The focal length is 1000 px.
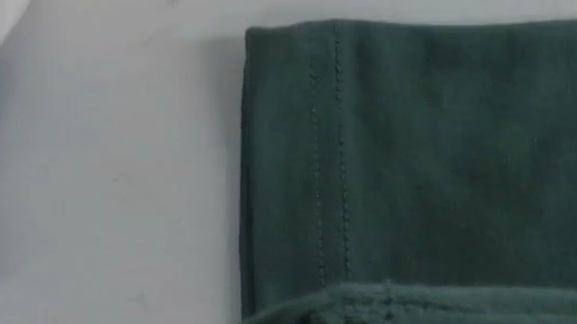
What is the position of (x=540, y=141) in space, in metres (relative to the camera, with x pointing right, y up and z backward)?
(0.059, 0.005, -0.234)

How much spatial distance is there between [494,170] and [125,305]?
0.301 feet

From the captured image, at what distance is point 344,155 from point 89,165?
6.3 cm

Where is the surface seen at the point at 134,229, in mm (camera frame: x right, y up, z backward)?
(-37, -16, -241)

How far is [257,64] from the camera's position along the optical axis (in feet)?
0.815

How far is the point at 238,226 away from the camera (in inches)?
9.38

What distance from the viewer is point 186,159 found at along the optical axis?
24.4 centimetres

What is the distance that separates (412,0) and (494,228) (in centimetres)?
6.0

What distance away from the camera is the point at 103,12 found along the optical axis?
258mm

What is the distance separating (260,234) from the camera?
0.236 m

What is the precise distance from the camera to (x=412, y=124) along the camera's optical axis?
0.239 m

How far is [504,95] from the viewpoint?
0.238 metres

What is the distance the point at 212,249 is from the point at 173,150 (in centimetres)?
2.7

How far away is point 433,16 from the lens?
0.806ft

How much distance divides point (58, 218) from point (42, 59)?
0.137 feet

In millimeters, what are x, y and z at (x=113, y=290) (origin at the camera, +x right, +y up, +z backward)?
(-41, -30, -238)

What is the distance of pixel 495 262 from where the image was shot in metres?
0.228

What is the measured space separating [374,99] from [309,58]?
20mm
